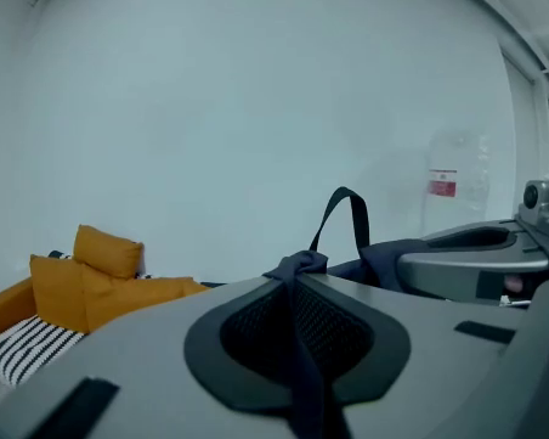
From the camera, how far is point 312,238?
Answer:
737 mm from the camera.
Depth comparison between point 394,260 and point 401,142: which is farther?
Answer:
point 401,142
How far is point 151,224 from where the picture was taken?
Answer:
I'd say 709 mm.
